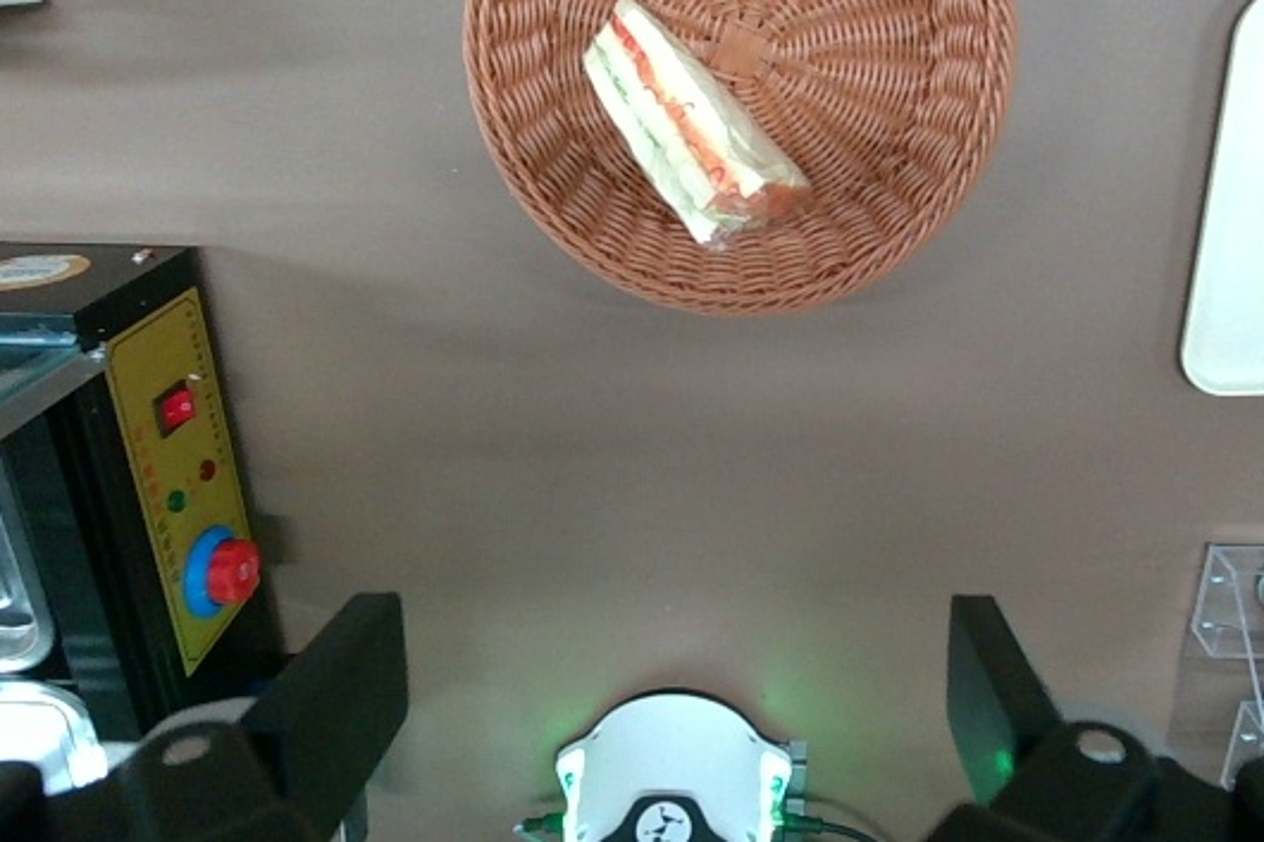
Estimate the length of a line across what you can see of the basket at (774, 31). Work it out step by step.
Real size ≈ 28.9 cm
Edges: (466, 31), (1012, 31)
Size in pixels = 1012 − 466 = 546 px
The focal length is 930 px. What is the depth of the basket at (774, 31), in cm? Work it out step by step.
Depth = focal length × real size ÷ size in pixels = 930 × 28.9 ÷ 546 = 49.2 cm
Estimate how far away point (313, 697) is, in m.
0.117
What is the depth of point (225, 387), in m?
0.628
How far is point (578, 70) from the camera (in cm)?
53.9
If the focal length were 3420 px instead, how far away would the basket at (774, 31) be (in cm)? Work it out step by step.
Depth = focal length × real size ÷ size in pixels = 3420 × 28.9 ÷ 546 = 181.0 cm
